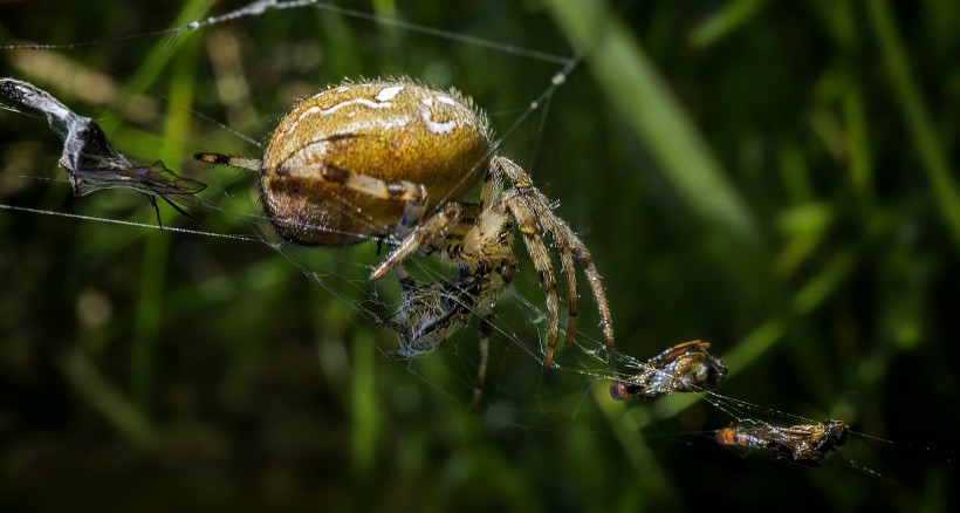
The scene depth at the point at [371, 206] is 0.07 metres.
The photo places the point at [649, 377] at a depth of 0.07 metres.
The photo places the spider at [416, 200] at a depth of 0.07 metres.
The actual distance between the point at [371, 206] and the point at [512, 219] is close to 0.01 metres.
The point at [294, 171] appears at a camera distance of 0.07 metres.
